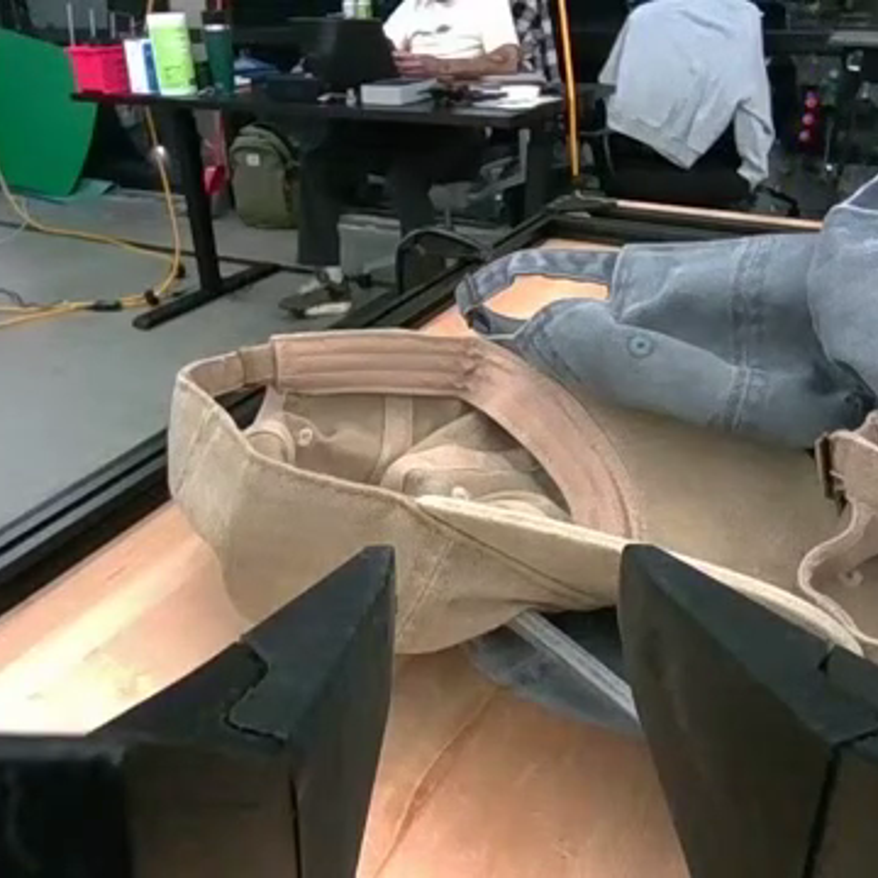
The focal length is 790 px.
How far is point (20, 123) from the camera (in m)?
4.366
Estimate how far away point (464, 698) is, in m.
0.277
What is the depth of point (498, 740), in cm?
26.1
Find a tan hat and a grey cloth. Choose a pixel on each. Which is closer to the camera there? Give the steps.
Tan hat: pixel (491, 462), depth ≈ 31.1 cm
Grey cloth: pixel (686, 74), depth ≈ 290.1 cm
Compare the depths: 31.1 < 290.1
Answer: tan hat
